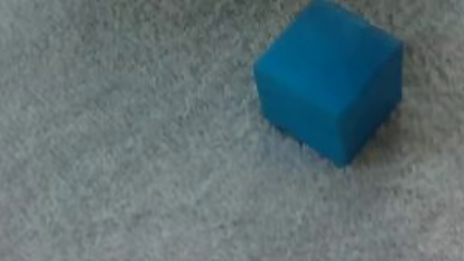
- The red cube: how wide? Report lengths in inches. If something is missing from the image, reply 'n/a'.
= n/a
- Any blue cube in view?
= Yes.
